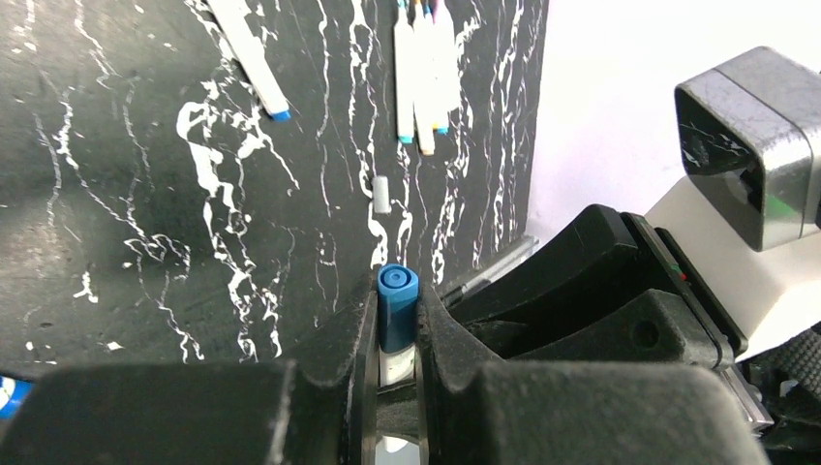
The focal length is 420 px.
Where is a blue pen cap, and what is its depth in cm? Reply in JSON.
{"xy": [397, 280], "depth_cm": 12.2}
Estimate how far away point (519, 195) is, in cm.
64.0
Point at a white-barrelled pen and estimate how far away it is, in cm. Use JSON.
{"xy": [246, 46], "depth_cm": 22.9}
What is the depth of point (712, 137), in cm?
10.8
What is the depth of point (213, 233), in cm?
24.5
